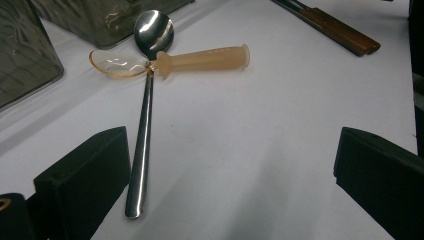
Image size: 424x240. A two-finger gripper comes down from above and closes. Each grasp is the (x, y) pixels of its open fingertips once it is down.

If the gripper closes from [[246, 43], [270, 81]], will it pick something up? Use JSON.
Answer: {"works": false, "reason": "misses"}

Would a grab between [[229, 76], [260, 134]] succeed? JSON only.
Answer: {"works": false, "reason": "misses"}

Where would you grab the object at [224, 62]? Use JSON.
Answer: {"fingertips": [[184, 47], [193, 85]]}

